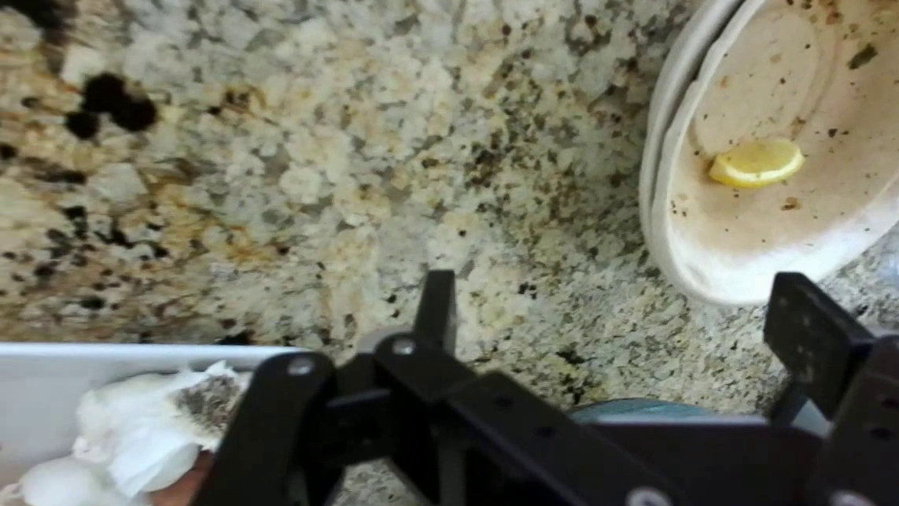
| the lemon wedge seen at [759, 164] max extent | 6 cm |
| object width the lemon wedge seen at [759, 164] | 3 cm |
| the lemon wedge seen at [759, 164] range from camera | 32 cm |
